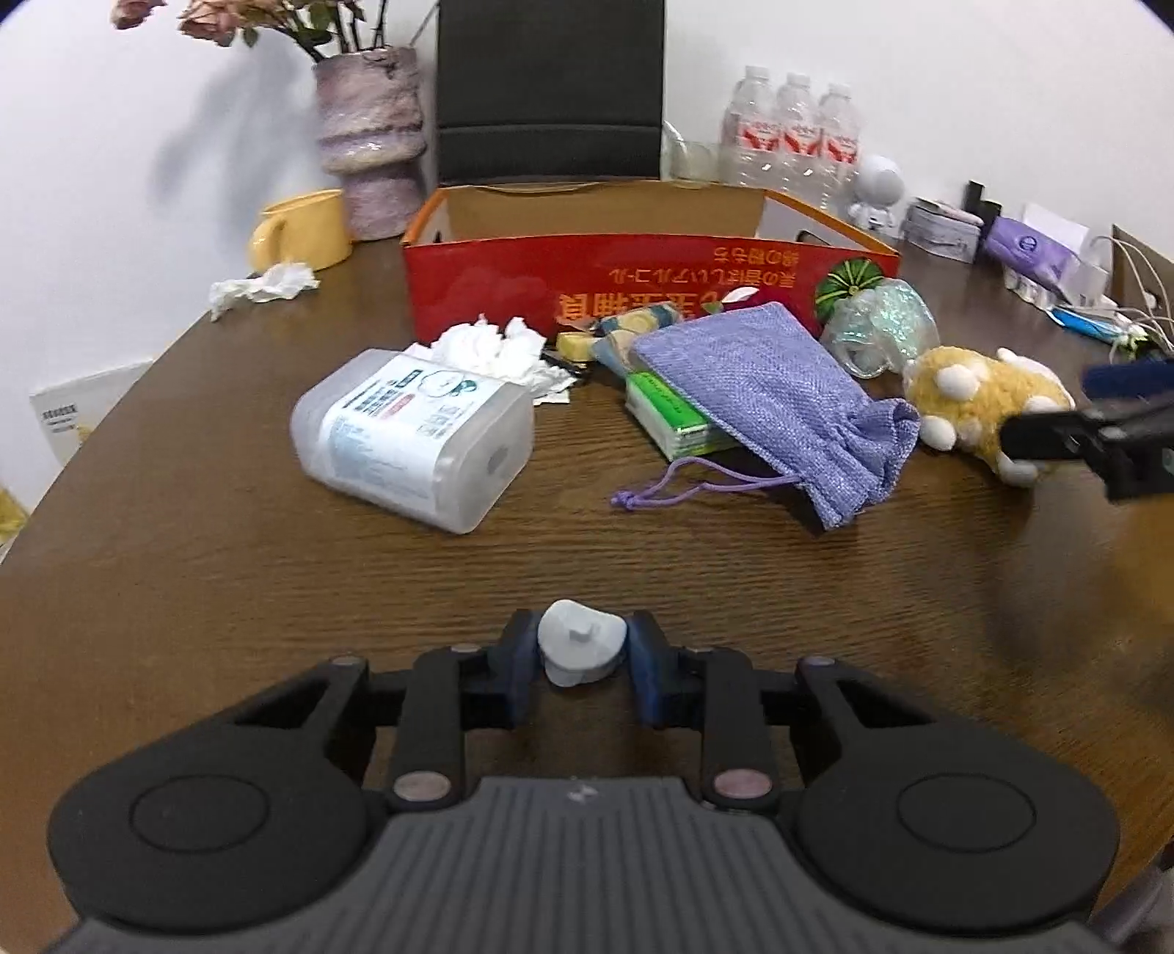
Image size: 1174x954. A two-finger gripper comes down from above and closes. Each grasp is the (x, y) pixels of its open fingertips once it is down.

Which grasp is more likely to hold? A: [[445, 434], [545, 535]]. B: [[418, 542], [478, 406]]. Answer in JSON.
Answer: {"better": "B", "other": "finger_hits_object"}

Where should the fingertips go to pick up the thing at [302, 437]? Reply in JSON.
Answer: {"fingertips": [[406, 536], [537, 421]]}

